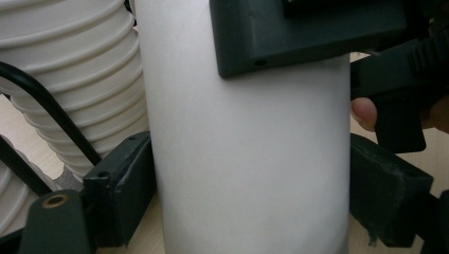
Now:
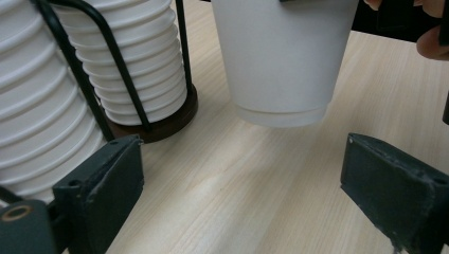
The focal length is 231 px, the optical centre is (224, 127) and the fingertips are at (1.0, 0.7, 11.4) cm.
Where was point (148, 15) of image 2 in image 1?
[103, 71]
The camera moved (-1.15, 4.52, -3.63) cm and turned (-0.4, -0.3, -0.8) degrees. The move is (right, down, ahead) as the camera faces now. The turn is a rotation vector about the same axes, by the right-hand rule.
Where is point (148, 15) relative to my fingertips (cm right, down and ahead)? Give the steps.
Match in image 1: (103, 71)
Lens distortion: small
Without the rotation = (103, 71) rotated by (0.4, 0.3, 0.8) degrees = (105, 68)
Shift in y = 68 - 15 = 53 px
Pixels from centre = 68 - 127 = -59 px
Depth = (focal length * move down - pixels from centre * move ahead) / shift = (231 * 4.52 - (-59) * (-3.63)) / 53 = (1044.12 - 214.17) / 53 = 829.95 / 53 = 15.7 cm
Right of the camera = (x - centre x) * depth / focal length = (148 - 224) * 15.7 / 231 = -5.2 cm
Down from the camera = (y - centre y) * depth / focal length = (15 - 127) * 15.7 / 231 = -7.6 cm
From the fingertips = (right, down, depth) - fingertips = (-5.2, -7.6, 15.7) - (1.0, 0.7, 11.4) = (-6.2, -8.3, 4.3) cm
Would the fingertips close on that exact spot? no
